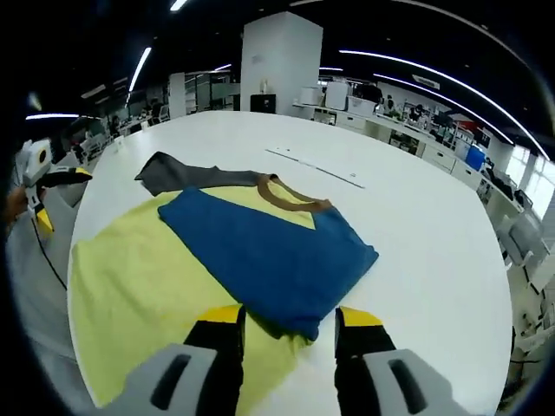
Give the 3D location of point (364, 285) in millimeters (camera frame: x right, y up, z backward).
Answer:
(86, -69, -183)

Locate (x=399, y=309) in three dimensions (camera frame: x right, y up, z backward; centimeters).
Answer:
(12.3, -9.5, -15.8)

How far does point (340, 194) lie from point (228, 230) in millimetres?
210

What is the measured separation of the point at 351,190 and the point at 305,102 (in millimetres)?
2469

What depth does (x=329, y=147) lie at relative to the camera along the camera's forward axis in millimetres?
551

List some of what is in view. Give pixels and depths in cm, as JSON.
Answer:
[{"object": "thin pale strip", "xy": [314, 168], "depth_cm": 40.6}, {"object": "blue sleeve", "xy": [261, 251], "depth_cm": 20.6}]

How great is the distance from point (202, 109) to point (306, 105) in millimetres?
4541

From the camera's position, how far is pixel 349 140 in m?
0.665

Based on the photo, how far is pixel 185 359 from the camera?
47mm

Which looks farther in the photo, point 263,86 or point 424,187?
point 263,86

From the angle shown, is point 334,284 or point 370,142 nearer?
point 334,284

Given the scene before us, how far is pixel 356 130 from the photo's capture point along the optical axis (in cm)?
190.4

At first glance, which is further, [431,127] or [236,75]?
[431,127]

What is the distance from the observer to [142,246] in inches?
7.67

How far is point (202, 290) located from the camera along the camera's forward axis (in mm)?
164

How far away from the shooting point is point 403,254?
22.0 cm

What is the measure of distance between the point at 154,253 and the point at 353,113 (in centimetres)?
242.6

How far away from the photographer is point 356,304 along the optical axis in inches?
6.53
